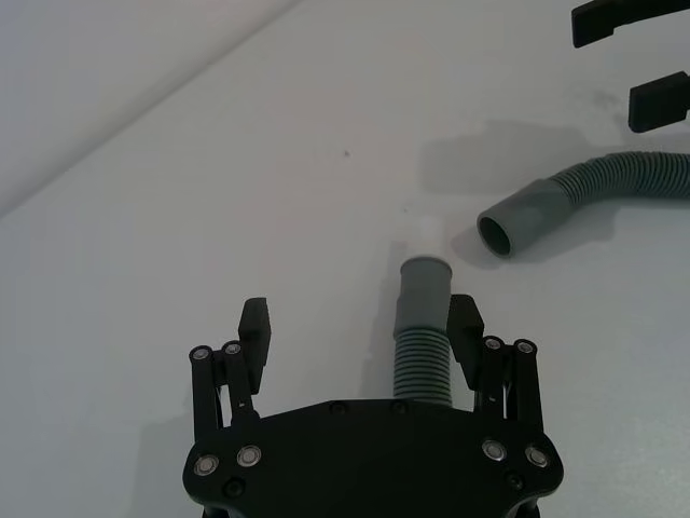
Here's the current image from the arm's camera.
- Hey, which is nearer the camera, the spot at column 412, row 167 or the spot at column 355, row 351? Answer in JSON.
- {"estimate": "spot at column 355, row 351"}
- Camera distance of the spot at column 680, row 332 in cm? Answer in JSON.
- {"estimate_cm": 19.9}
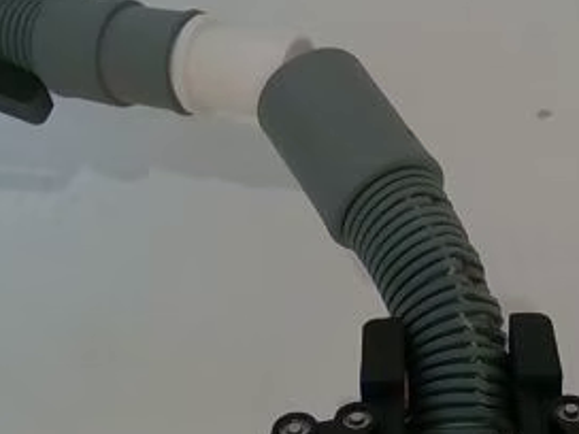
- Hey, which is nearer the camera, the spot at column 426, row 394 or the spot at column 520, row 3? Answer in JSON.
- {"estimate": "spot at column 426, row 394"}
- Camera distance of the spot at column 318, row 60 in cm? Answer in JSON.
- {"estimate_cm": 19.0}
